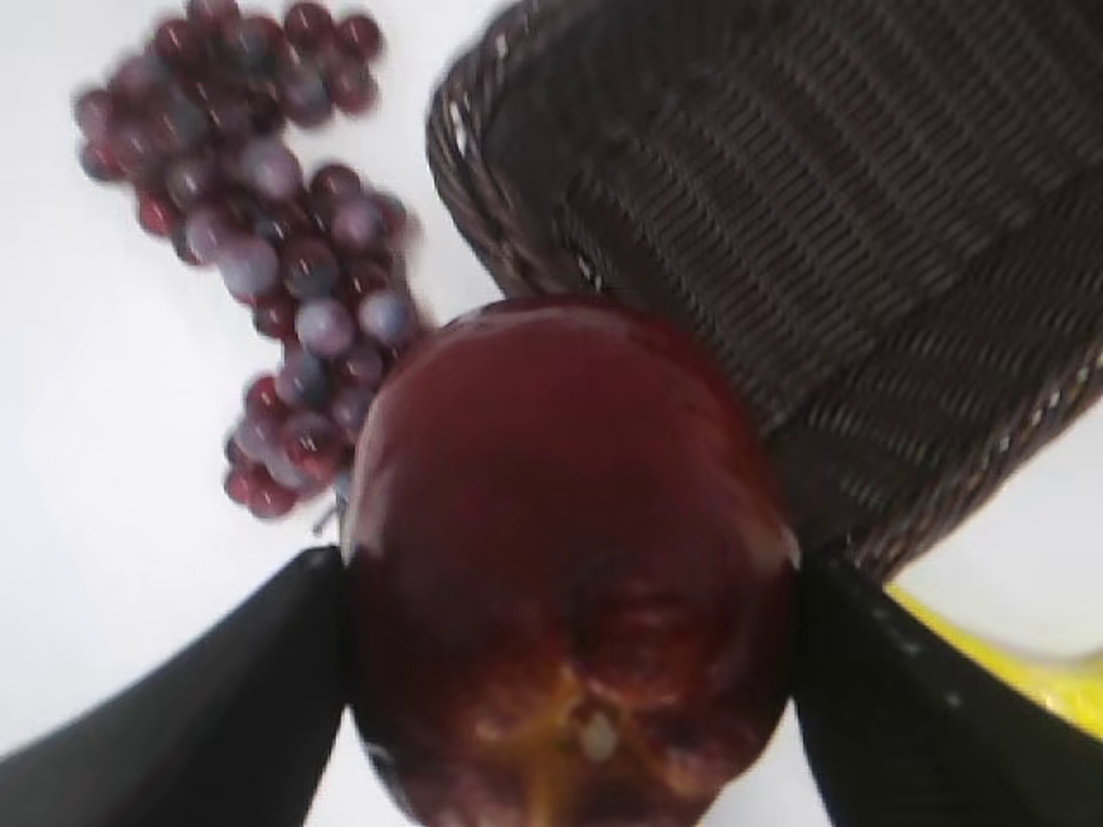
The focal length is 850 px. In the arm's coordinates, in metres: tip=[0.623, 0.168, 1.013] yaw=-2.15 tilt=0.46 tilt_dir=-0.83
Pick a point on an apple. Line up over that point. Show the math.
Apple: at (569, 569)
Where the gripper would land: (567, 608)
Gap right in the image: about -0.004 m
Gap up in the image: about 0.009 m
Image right, in the arm's axes = (cos(yaw), sin(yaw)) = (cos(-2.15), sin(-2.15)) = (-0.547, -0.837)
Image up, in the arm's axes = (-sin(yaw), cos(yaw)) = (0.837, -0.547)
Move = gap right * image right + gap up * image up = -0.004 * (-0.547, -0.837) + 0.009 * (0.837, -0.547) = (0.010, -0.002) m
Goal = tip + move = (0.623, 0.168) + (0.010, -0.002) = (0.633, 0.166) m
Length of the move = sqrt(0.010^2 + (-0.002)^2) = 0.010 m
Lined up before the move (within 0.02 m)? 0.010 < 0.02, so yes
